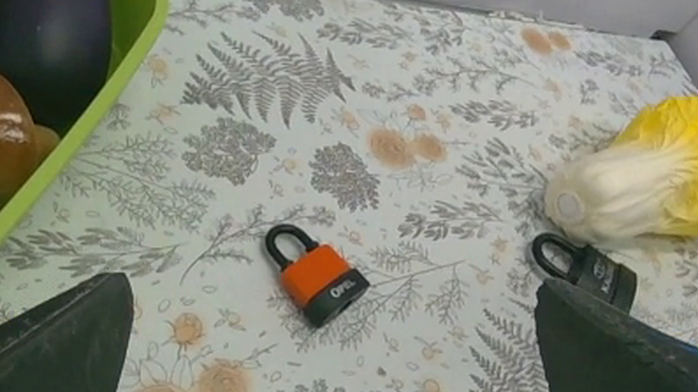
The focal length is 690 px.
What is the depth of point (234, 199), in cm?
47.3
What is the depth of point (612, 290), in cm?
54.2
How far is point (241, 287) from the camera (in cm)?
43.8
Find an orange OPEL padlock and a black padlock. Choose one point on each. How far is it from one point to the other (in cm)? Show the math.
Orange OPEL padlock: pixel (322, 282), depth ≈ 43.8 cm
Black padlock: pixel (591, 271), depth ≈ 54.7 cm
Offset across the image ≈ 21.1 cm
Depth offset = 54.7 - 43.8 = 10.9 cm
Total distance = sqrt(offset across the image^2 + depth offset^2) = sqrt(21.1^2 + 10.9^2) = 23.7 cm
